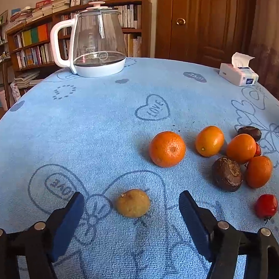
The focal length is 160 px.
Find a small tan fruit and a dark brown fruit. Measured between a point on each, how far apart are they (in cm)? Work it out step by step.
Small tan fruit: pixel (133, 203), depth ≈ 12.5 cm
Dark brown fruit: pixel (227, 174), depth ≈ 14.4 cm
Difference across the image ≈ 10.0 cm
Depth difference = 14.4 − 12.5 = 1.9 cm
Straight-line distance = √(difference across the image² + depth difference²) = √(10.0² + 1.9²) = 10.2 cm
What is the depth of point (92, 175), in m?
0.167
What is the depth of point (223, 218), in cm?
13.0
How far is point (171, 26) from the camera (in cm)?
99.6
